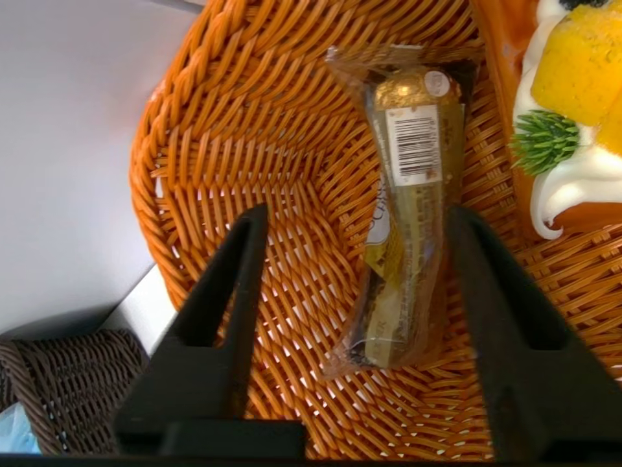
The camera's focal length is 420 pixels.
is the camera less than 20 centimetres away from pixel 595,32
Yes.
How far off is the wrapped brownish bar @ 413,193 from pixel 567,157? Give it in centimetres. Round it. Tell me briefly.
I'd say 5 centimetres.
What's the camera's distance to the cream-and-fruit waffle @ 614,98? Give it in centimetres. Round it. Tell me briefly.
It's roughly 9 centimetres from the lens.
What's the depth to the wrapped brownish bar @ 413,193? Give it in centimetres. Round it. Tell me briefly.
It's about 14 centimetres away.
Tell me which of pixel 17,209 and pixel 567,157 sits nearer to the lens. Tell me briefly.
Pixel 567,157 sits closer.
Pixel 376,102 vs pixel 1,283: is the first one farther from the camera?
No.
